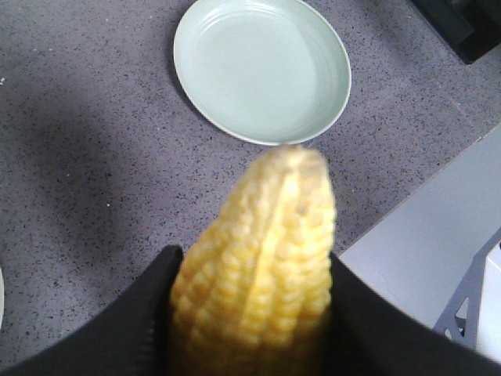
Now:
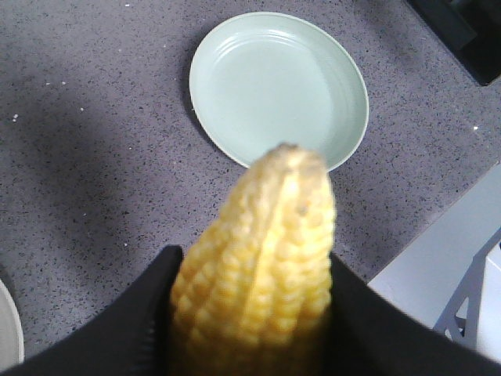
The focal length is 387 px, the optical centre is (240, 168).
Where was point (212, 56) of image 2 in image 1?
[197, 26]
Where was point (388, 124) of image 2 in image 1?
[371, 99]
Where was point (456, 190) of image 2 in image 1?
[438, 163]
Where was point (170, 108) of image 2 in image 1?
[155, 76]
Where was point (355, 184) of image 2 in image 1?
[337, 154]
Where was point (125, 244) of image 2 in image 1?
[108, 204]
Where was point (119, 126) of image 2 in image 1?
[104, 92]
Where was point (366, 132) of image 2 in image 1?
[349, 104]
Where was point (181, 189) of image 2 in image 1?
[164, 154]
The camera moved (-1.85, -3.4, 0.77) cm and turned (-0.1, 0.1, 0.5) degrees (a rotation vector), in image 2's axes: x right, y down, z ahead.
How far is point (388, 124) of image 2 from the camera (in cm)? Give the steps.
Same point in image 1: (371, 99)
Lens distortion: small
Without the rotation = (371, 99) rotated by (0.1, -0.1, -0.5) degrees = (370, 97)
Disparity in y = 97 - 124 = -27 px
Pixels from centre = 97 - 168 = -71 px
Depth = (focal length * move down - pixels from centre * move ahead) / disparity = (387 * (-3.4) - (-71) * 0.77) / (-27) = (-1315.8 - (-54.67)) / (-27) = -1261.13 / (-27) = 46.7 cm
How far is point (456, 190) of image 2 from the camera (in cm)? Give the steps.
Same point in image 1: (438, 163)
Lens distortion: small
Without the rotation = (438, 163) rotated by (0.1, -0.1, -0.5) degrees = (437, 161)
Disparity in y = 161 - 190 = -29 px
Pixels from centre = 161 - 168 = -7 px
Depth = (focal length * move down - pixels from centre * move ahead) / disparity = (387 * (-3.4) - (-7) * 0.77) / (-29) = (-1315.8 - (-5.39)) / (-29) = -1310.41 / (-29) = 45.2 cm
